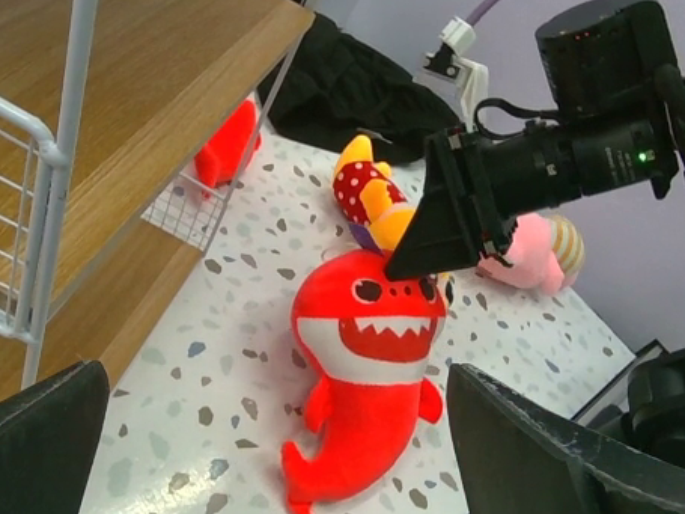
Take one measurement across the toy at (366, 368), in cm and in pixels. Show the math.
Physical size: about 18.7 cm
Endpoints: (357, 494), (375, 253)
Size in pixels = sqrt((375 - 357)^2 + (494 - 253)^2) = 242 px
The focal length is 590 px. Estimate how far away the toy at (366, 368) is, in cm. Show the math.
Depth = focal length * physical size / size in pixels = 590 * 18.7 / 242 = 45.6 cm
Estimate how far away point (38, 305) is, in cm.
16.8
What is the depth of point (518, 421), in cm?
10.1
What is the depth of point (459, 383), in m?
0.136
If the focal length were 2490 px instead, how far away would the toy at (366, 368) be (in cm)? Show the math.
Depth = focal length * physical size / size in pixels = 2490 * 18.7 / 242 = 192.4 cm
